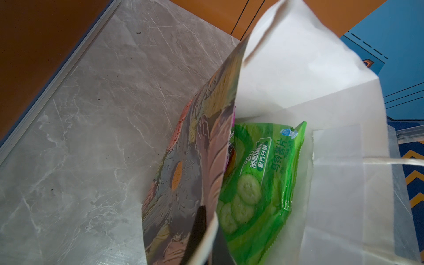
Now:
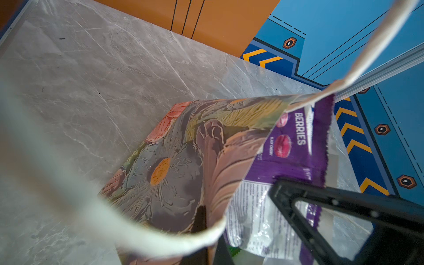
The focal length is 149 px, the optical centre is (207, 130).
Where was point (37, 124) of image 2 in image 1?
[109, 106]
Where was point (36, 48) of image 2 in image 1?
[118, 39]
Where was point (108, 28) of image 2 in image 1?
[177, 27]
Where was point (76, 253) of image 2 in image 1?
[120, 228]
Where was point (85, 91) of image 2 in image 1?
[149, 83]
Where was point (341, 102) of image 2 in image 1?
[414, 144]
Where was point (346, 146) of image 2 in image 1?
[411, 197]
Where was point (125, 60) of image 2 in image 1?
[185, 59]
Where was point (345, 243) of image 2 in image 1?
out of view
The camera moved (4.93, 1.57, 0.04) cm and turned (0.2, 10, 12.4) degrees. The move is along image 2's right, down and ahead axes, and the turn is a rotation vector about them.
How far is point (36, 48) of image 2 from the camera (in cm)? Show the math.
Match in image 1: (118, 39)
Lens distortion: small, but non-square pixels can throw off triangulation
Depth by eye ≈ 31.4 cm
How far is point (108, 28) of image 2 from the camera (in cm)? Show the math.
Match in image 1: (177, 27)
Lens distortion: small, but non-square pixels can throw off triangulation
Depth by eye ≈ 39.8 cm
